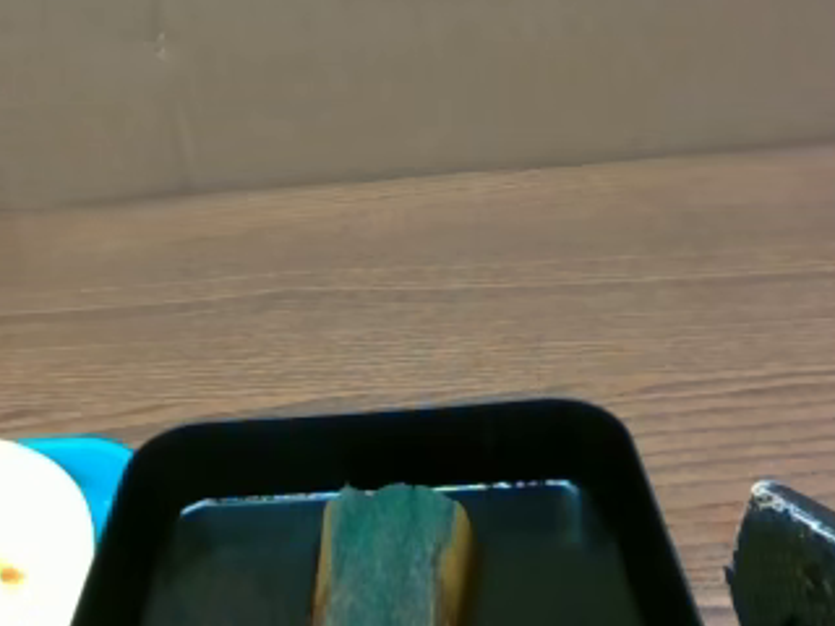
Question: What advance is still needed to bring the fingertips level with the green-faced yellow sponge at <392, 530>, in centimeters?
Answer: 14.7 centimeters

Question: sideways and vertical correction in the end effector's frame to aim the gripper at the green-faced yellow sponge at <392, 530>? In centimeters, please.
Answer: 2.3 centimeters to the right, 14.7 centimeters down

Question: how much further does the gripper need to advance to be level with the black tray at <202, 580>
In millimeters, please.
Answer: 159 millimeters

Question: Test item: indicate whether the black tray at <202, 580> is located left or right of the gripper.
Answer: Left

